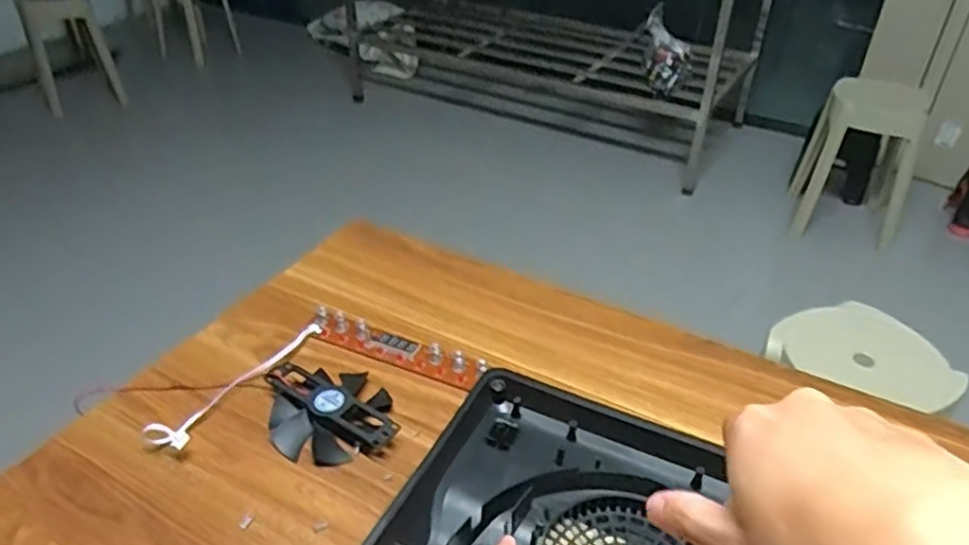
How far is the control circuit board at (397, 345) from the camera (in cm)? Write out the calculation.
Edge pixels: (312, 317), (482, 376)
True size ≈ 17.5 cm
Size in the image = sqrt((482 - 312)^2 + (376 - 317)^2) = 180 px
Focal length ≈ 700 px
Distance from the camera = focal length * true size / size in the image = 700 * 17.5 / 180 = 68.1 cm
